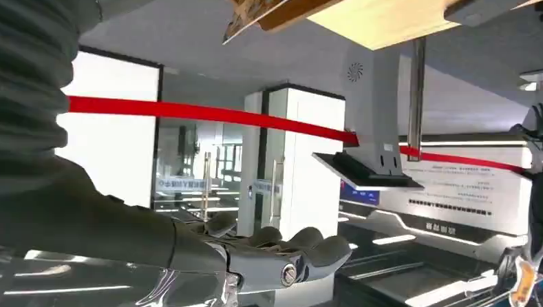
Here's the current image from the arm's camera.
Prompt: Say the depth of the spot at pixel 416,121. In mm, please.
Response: 1769

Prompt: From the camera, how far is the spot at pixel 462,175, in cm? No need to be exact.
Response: 653

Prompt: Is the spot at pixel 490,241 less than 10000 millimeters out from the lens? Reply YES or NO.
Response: YES

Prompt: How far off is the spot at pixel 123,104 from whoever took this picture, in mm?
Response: 913

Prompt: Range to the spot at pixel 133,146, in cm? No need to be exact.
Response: 286

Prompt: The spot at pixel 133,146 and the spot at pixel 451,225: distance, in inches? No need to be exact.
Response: 266

